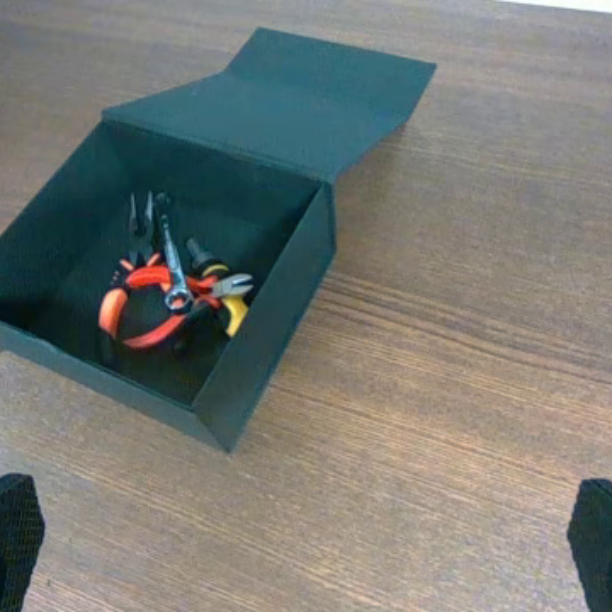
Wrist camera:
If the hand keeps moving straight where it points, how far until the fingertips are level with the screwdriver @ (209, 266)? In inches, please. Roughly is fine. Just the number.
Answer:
13
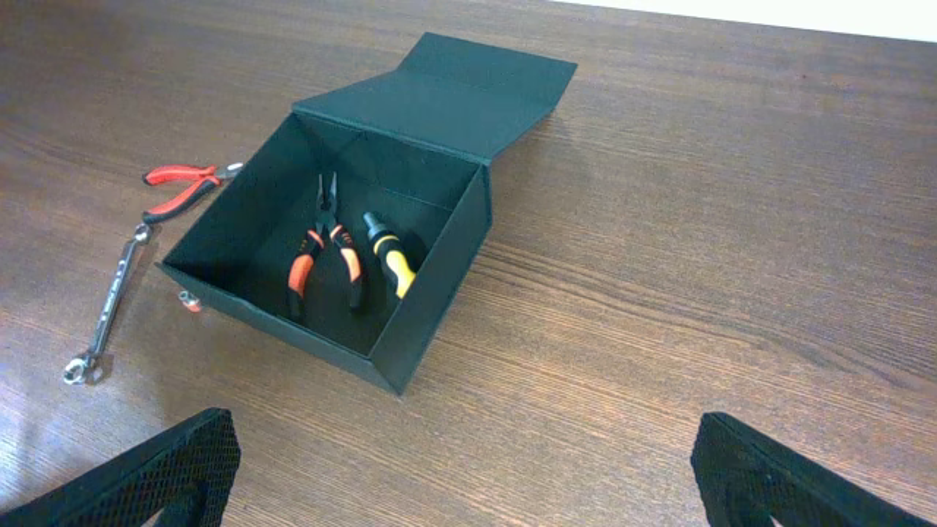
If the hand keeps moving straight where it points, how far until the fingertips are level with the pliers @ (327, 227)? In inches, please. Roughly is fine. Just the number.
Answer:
14
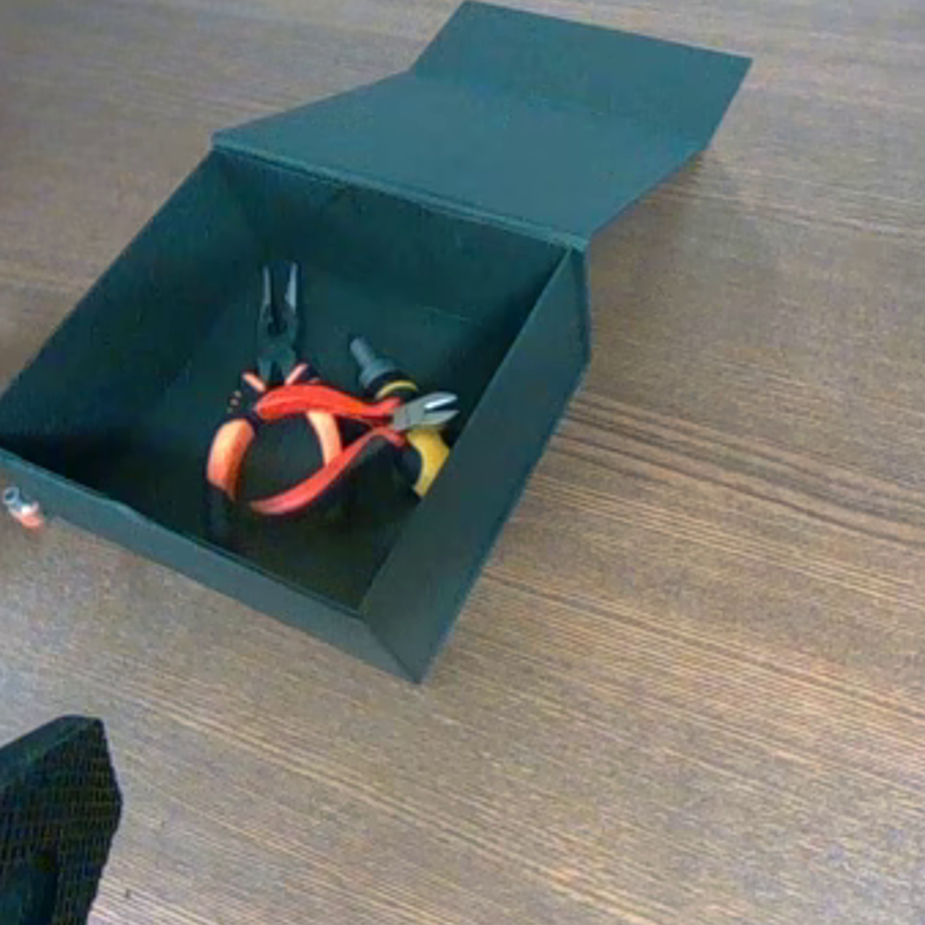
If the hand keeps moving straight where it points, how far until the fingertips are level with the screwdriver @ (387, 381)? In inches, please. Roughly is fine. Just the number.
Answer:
13
